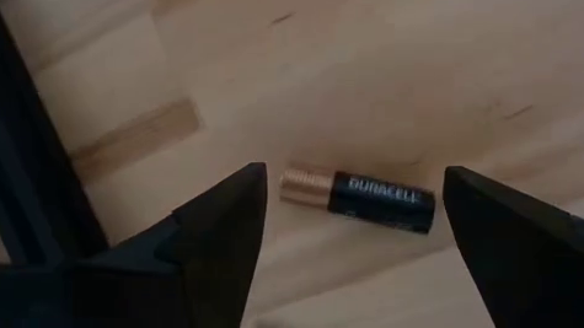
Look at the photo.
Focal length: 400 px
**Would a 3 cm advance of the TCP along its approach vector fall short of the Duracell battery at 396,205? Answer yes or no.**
no

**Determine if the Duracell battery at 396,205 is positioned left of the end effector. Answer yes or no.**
no

